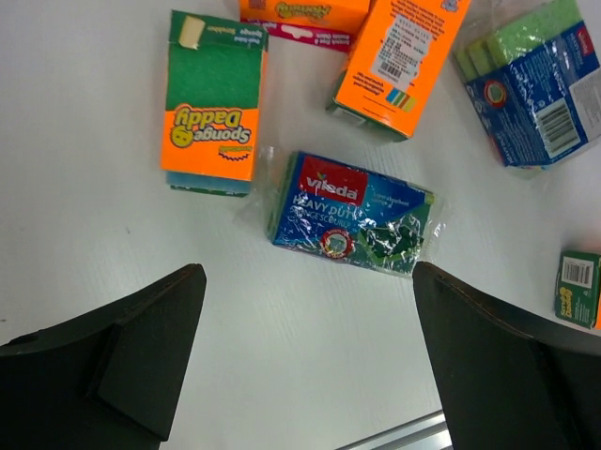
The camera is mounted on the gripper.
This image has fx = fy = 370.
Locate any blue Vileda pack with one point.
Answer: (349,214)
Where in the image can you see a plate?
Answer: no plate visible
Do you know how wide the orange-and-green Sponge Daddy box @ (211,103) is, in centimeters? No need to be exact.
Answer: 7cm
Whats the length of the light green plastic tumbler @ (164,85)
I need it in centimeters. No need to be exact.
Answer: not visible
